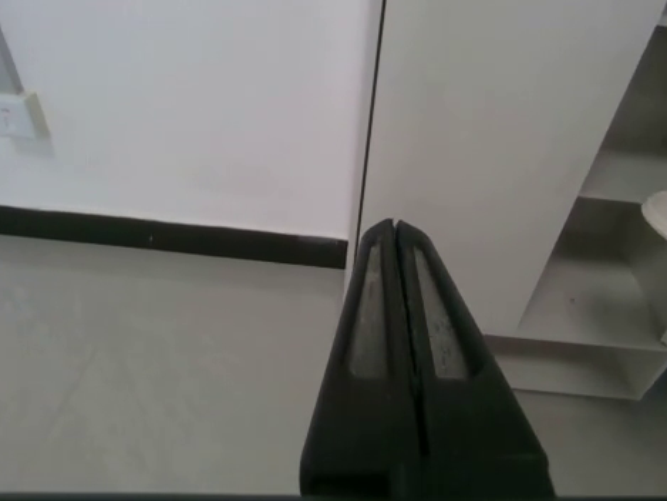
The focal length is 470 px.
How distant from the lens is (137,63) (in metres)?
0.68

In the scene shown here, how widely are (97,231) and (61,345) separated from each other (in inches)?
8.73

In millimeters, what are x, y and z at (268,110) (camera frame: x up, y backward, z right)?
(211, -703, -99)

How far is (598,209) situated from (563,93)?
1.414ft

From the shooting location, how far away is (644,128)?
0.66 m

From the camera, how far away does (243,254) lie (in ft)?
2.77

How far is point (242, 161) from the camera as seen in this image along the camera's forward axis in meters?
0.76

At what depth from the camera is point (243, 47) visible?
65.7 cm

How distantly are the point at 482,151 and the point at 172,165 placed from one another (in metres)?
0.52

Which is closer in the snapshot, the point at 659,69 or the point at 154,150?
the point at 659,69

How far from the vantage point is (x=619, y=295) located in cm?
67.9

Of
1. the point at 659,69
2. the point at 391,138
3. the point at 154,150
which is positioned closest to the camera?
the point at 391,138

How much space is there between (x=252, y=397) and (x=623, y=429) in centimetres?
55.8

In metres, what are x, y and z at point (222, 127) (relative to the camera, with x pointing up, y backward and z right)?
(0.191, -0.726, -0.172)

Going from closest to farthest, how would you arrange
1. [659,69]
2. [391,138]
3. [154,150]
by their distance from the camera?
[391,138], [659,69], [154,150]

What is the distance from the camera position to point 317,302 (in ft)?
2.57

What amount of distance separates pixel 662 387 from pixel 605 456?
0.18 m

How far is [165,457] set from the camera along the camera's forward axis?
594 mm

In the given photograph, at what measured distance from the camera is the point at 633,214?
28.58 inches

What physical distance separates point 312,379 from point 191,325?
21.6 centimetres

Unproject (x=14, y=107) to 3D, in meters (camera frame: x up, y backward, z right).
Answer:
(0.214, -0.709, -0.476)

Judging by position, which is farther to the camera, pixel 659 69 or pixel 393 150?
pixel 659 69

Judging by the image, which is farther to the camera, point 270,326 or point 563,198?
point 270,326
